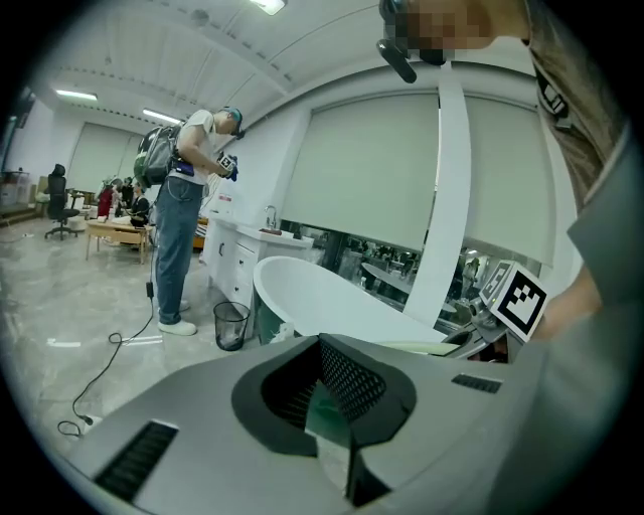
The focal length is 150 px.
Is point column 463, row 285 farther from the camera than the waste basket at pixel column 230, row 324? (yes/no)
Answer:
yes
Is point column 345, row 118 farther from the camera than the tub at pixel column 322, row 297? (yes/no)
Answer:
yes
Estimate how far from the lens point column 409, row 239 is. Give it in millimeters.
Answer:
That's 967 millimeters.
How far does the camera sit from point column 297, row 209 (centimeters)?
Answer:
Roughly 158.2 centimeters from the viewpoint.
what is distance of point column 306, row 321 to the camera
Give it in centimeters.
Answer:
It's roughly 85.8 centimeters from the lens.
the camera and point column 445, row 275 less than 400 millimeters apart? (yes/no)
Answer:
no
